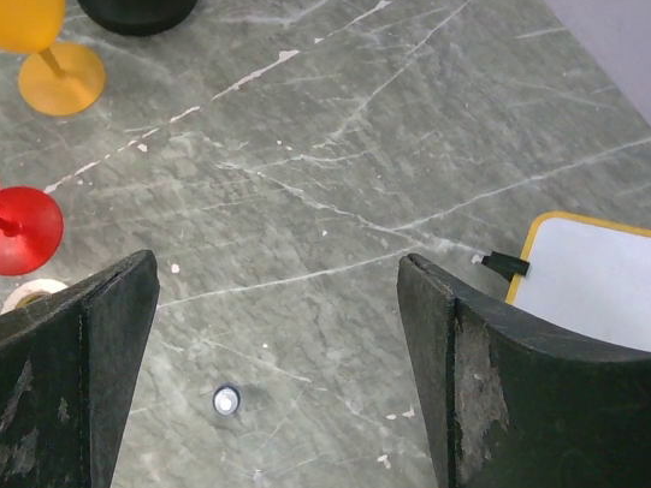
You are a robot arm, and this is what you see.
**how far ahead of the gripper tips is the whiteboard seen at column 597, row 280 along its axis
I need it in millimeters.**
Approx. 109 mm.

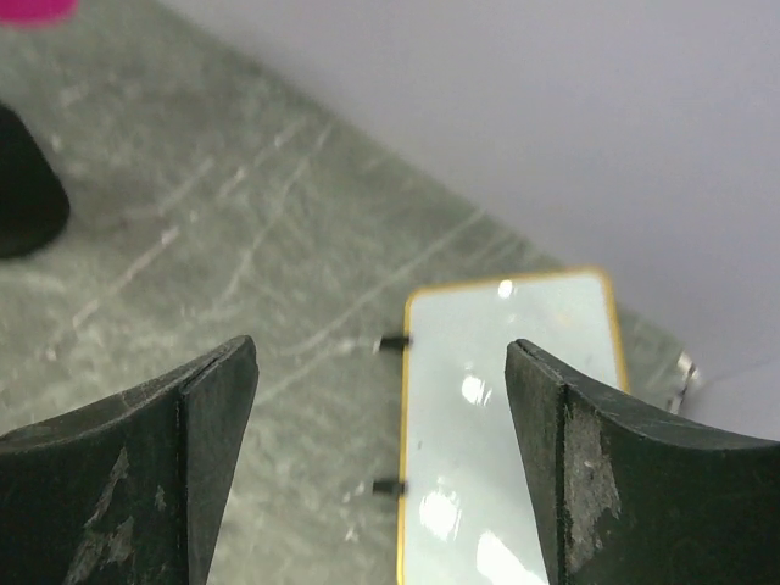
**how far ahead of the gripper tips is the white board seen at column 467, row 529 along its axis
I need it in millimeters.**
Approx. 20 mm.

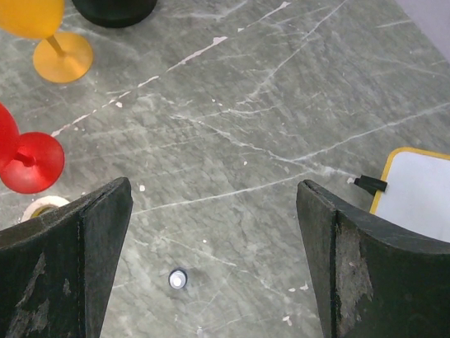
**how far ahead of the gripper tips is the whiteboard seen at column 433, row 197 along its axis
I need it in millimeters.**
Approx. 107 mm.

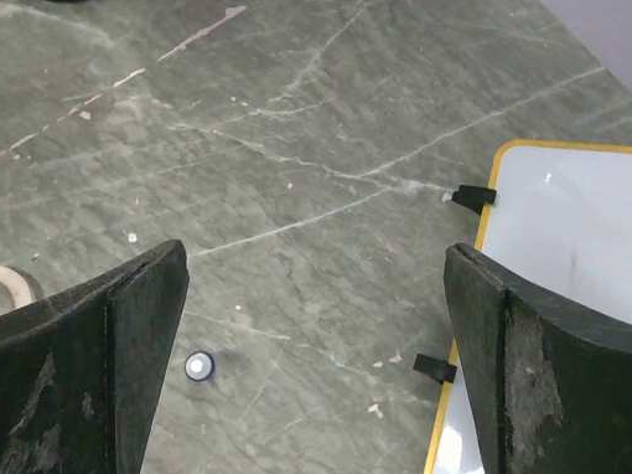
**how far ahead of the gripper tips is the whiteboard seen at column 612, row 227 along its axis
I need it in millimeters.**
Approx. 131 mm.

